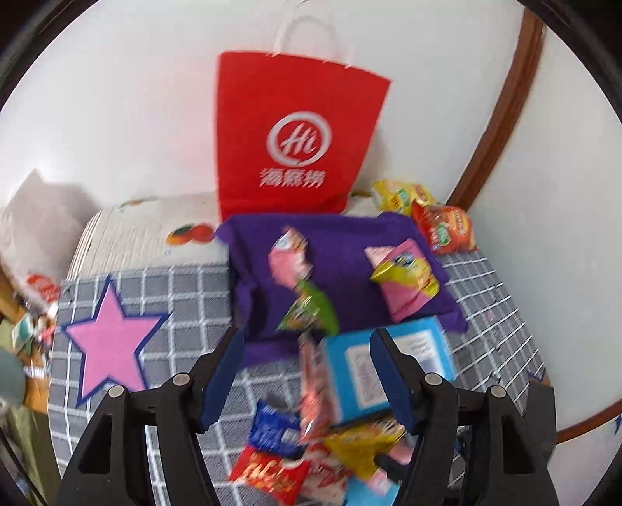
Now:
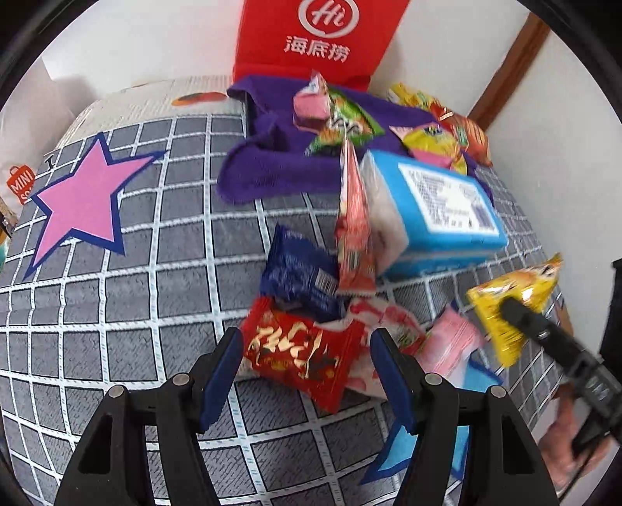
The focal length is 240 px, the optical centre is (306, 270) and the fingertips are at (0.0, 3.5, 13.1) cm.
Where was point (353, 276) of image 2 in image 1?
[309, 435]
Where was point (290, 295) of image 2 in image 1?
[266, 448]
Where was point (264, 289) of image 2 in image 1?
[250, 443]
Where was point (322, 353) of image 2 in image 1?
[283, 479]
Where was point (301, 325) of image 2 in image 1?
[273, 462]
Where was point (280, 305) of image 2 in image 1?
[261, 449]
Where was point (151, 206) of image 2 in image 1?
[168, 370]
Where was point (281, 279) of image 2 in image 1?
[260, 439]
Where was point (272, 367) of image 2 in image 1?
[255, 485]
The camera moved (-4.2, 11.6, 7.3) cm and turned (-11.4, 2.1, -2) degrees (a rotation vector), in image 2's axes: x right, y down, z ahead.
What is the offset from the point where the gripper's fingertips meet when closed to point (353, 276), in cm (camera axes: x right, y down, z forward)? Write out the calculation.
In image 1: (309, 435)
Lens distortion: too large to triangulate
Depth ≈ 15.5 cm
Right of the camera = (x - centre x) * depth / focal length = (353 - 306) * 15.5 / 240 = 3.0 cm
Down from the camera = (y - centre y) * depth / focal length = (276 - 270) * 15.5 / 240 = 0.4 cm
From the fingertips = (right, down, depth) - fingertips = (3.0, 0.4, 15.5) - (0.0, 3.5, 13.1) = (3.0, -3.1, 2.4) cm
Between the fingers? no
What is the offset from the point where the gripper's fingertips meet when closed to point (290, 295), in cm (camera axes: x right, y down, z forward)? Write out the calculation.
In image 1: (266, 448)
Lens distortion: too large to triangulate
Depth ≈ 14.0 cm
Right of the camera = (x - centre x) * depth / focal length = (290 - 306) * 14.0 / 240 = -0.9 cm
Down from the camera = (y - centre y) * depth / focal length = (295 - 270) * 14.0 / 240 = 1.5 cm
From the fingertips = (right, down, depth) - fingertips = (-0.9, 1.5, 14.0) - (0.0, 3.5, 13.1) = (-0.9, -2.0, 0.9) cm
Between the fingers? maybe
